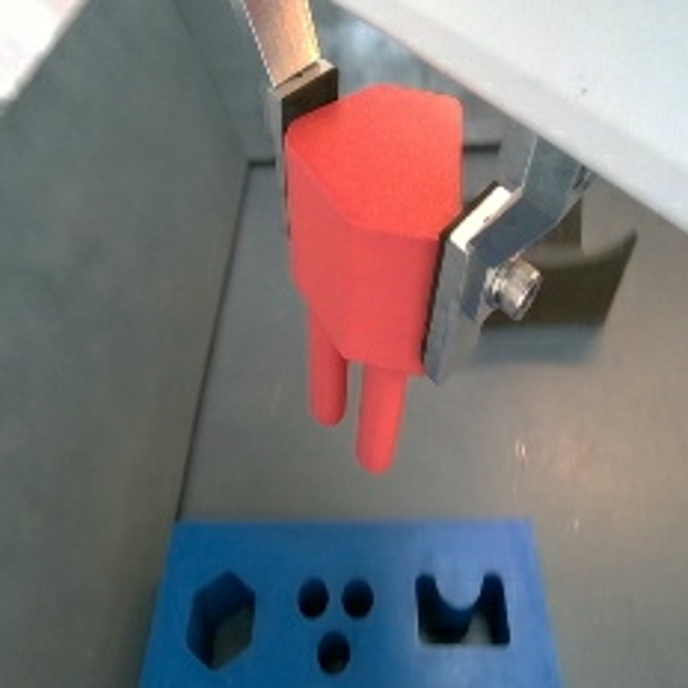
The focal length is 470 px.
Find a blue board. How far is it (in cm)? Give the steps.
Location: (357, 686)
Edge pixels: (152, 633), (550, 633)
Size in the image = 550 − 152 = 398 px
Actual size ≈ 22.7 cm
Depth = focal length × actual size / size in the image = 470 × 22.7 / 398 = 26.8 cm
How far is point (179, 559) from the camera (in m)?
0.29
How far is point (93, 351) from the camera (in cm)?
34.9
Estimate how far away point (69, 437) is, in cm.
31.6
